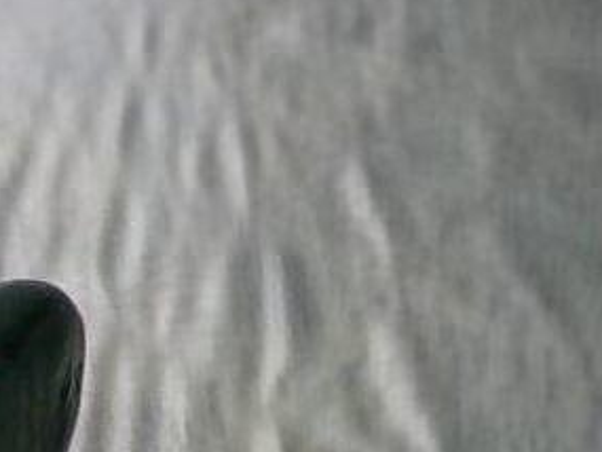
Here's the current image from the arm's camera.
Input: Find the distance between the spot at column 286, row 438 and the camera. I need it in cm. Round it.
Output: approx. 35 centimetres
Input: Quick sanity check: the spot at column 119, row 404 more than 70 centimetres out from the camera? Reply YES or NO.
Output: NO
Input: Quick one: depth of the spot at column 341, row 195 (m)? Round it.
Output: approx. 0.49 metres
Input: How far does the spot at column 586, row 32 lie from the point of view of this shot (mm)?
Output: approx. 640 millimetres
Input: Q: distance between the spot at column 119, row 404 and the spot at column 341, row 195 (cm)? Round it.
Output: approx. 18 centimetres
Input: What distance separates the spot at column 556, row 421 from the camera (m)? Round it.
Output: approx. 0.35 metres
